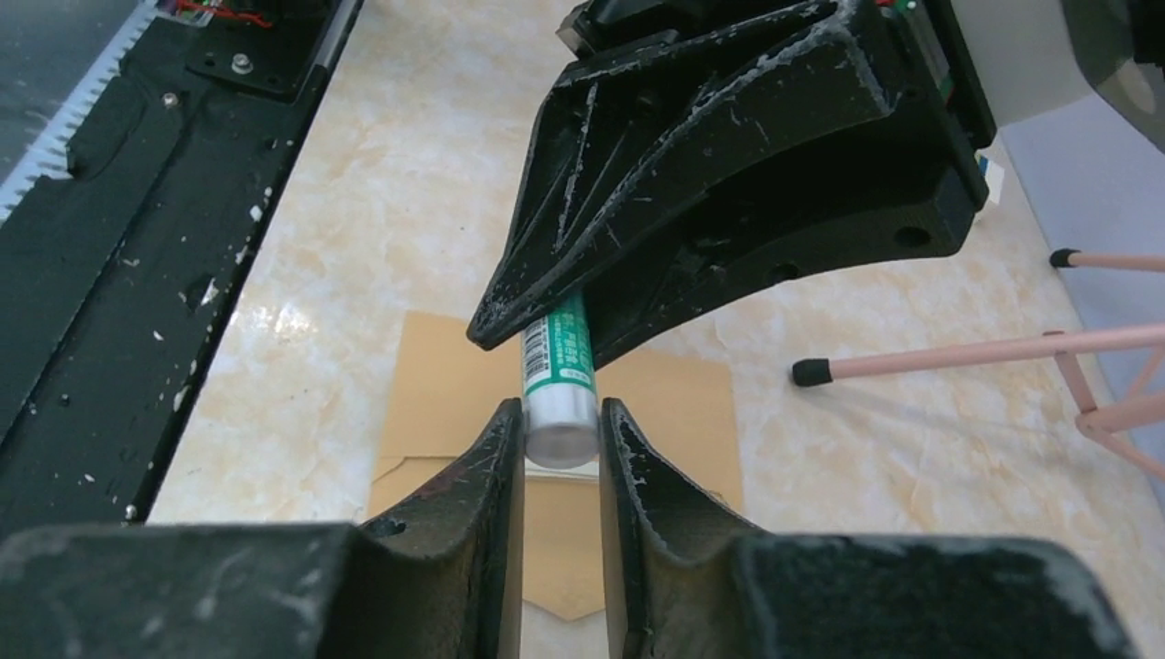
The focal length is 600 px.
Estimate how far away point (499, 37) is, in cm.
51.8
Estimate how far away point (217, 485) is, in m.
0.293
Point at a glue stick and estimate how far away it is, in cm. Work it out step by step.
Location: (555, 337)
Endpoints: (556, 310), (562, 469)
Size in pixels = √((562 - 556)² + (469 - 310)²) = 159 px
Real size ≈ 4.2 cm
Depth = focal length × real size / size in pixels = 600 × 4.2 / 159 = 15.8 cm
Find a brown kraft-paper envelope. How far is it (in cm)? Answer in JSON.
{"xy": [455, 378], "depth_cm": 35.5}
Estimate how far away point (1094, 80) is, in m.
0.109
